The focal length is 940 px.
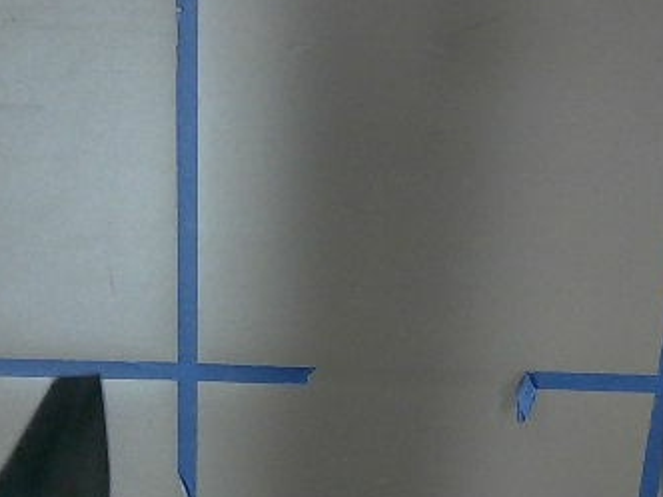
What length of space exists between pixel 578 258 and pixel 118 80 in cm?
23.3

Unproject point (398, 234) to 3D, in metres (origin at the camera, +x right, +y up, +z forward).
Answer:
(0.032, 0.007, 0.449)

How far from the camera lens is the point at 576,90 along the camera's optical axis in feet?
1.391

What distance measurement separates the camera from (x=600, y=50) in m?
0.417

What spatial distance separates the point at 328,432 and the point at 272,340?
0.059 m

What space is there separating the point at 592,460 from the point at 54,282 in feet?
0.941

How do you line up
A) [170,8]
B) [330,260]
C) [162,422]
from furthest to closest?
[162,422] → [330,260] → [170,8]

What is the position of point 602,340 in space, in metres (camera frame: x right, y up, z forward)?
(0.134, -0.045, 0.470)

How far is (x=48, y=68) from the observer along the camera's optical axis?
1.370 feet

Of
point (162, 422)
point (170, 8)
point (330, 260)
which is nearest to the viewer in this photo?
point (170, 8)

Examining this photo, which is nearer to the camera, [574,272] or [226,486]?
[574,272]

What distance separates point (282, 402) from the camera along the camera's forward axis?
481 millimetres

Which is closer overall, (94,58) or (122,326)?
(94,58)

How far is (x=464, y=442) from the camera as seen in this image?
491mm

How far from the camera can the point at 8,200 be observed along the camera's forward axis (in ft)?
1.443

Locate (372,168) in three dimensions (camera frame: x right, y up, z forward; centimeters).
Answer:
(1.9, 3.8, 43.7)

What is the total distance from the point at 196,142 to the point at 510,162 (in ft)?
0.480

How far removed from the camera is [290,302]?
0.461 meters

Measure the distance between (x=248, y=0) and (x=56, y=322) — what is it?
7.28 inches

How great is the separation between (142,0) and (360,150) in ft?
0.393

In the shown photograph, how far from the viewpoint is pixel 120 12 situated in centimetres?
40.9

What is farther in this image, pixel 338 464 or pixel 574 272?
pixel 338 464

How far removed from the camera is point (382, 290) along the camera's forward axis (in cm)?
46.0
